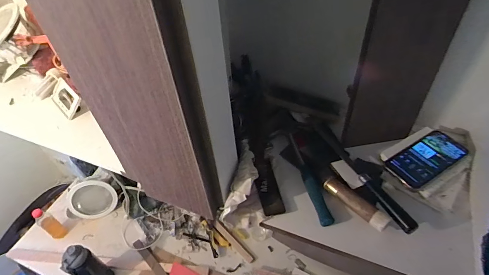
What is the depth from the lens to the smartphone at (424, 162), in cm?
59.9
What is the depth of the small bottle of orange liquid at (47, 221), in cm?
118.0
